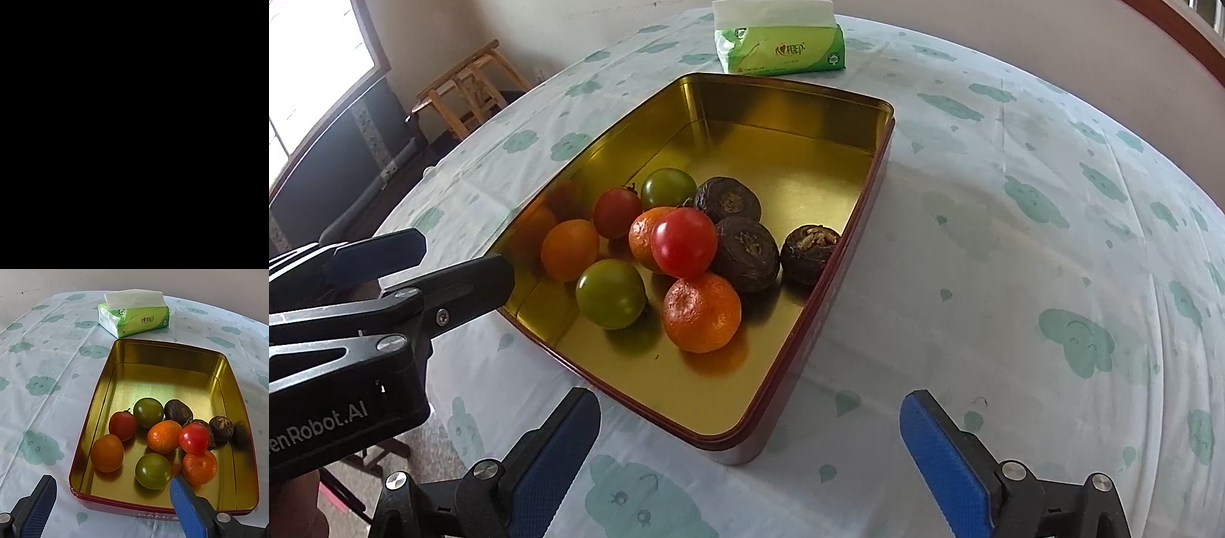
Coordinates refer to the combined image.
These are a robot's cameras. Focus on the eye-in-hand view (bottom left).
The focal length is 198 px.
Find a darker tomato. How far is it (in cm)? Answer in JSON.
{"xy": [123, 426], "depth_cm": 21.7}
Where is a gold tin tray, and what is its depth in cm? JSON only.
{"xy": [165, 376], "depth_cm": 29.8}
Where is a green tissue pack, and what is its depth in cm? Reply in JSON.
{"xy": [133, 311], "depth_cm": 34.0}
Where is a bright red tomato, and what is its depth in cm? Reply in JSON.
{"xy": [194, 438], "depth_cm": 17.5}
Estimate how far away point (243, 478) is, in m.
0.17
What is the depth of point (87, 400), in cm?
27.7
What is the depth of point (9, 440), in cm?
24.4
